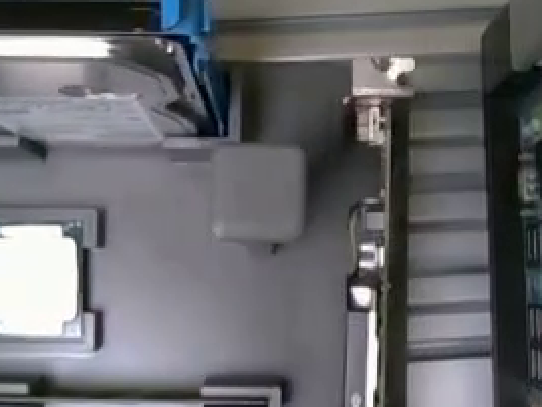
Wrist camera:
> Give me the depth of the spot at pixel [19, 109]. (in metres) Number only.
0.296
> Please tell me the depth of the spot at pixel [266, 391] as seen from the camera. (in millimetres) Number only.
344
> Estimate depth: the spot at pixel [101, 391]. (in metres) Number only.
0.363
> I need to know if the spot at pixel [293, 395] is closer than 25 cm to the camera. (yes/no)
no
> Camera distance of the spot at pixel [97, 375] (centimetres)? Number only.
36.4
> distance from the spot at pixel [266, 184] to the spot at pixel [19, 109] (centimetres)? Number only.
11.4
